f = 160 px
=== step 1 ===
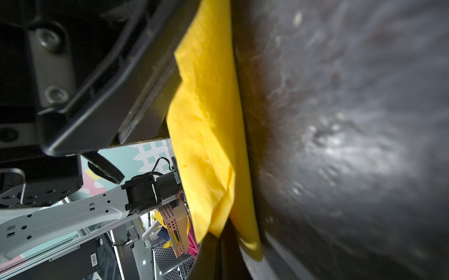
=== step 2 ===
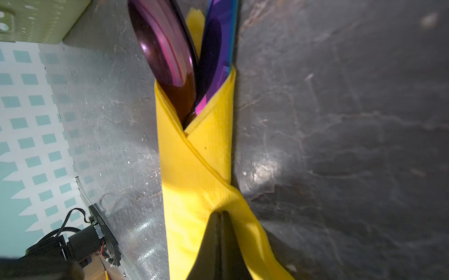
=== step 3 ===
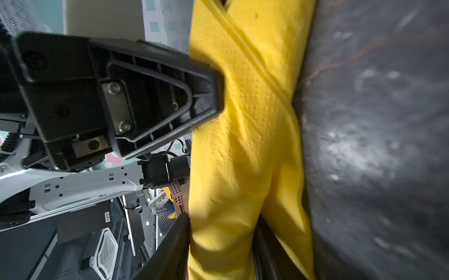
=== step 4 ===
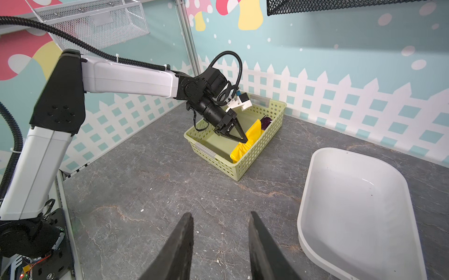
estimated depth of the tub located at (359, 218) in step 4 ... 0.328 m
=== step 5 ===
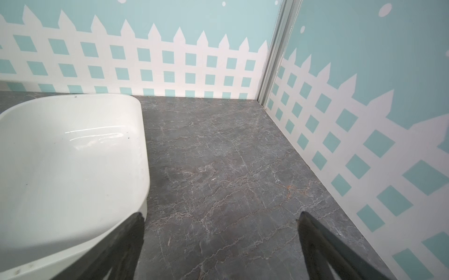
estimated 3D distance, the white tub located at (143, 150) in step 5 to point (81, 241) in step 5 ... 0.109 m
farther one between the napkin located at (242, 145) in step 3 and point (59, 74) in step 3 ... point (59, 74) in step 3
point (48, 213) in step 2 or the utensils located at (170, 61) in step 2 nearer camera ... the utensils located at (170, 61) in step 2
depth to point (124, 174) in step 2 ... 0.206 m
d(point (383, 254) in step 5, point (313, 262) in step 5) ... 0.274 m
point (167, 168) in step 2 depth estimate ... 0.100 m
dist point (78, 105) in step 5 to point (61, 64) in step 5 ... 0.221 m
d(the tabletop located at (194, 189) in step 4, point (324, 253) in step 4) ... 0.316 m
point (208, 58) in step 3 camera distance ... 0.058 m
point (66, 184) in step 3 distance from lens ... 0.333 m
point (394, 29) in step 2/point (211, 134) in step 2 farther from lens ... point (211, 134) in step 2
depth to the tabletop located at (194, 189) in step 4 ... 0.444 m
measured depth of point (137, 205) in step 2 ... 0.201 m
